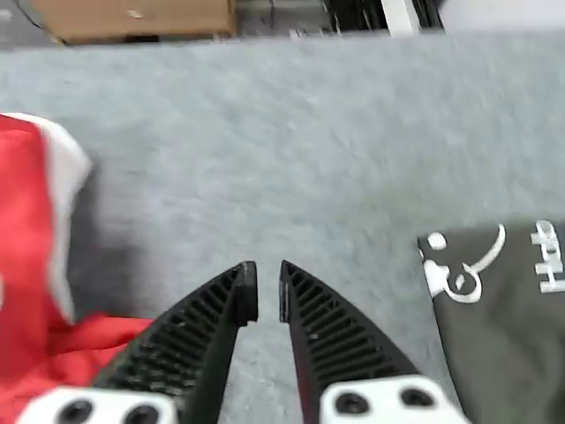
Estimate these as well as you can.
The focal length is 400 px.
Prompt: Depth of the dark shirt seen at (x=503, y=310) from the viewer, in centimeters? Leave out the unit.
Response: 29.3

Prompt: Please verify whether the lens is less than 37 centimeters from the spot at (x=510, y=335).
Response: Yes

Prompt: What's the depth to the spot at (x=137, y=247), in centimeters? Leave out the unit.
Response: 31.1

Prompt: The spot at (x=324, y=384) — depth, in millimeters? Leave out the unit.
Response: 82

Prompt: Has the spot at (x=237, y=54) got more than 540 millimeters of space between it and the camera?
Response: No

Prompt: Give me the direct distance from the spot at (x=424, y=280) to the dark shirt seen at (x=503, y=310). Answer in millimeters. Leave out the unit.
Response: 59

